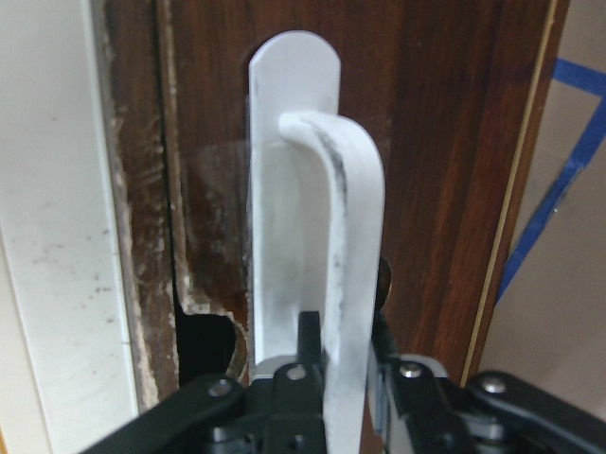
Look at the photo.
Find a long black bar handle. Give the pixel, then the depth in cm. Long black bar handle not visible.
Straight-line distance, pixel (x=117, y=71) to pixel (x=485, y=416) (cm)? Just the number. 11.8
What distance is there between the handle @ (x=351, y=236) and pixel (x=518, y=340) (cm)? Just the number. 18.9
